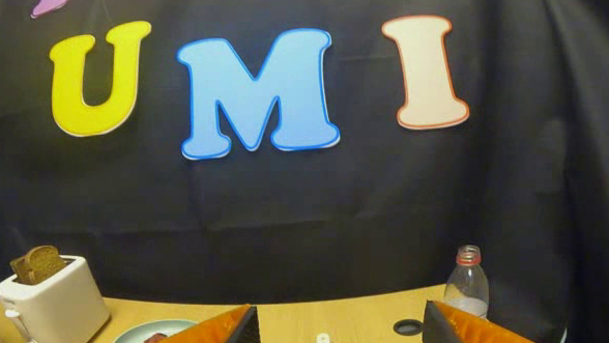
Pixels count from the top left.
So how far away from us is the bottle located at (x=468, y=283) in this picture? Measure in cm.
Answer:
Looks like 33.6cm.
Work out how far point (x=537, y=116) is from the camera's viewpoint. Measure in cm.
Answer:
Approximately 57.6cm.
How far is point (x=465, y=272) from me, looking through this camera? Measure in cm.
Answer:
Point (x=465, y=272) sits about 34.3cm away.
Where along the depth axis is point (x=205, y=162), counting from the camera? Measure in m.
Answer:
0.694m from the camera.
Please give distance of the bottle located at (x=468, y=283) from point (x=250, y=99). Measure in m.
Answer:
0.564m
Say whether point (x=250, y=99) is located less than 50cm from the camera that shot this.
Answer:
no
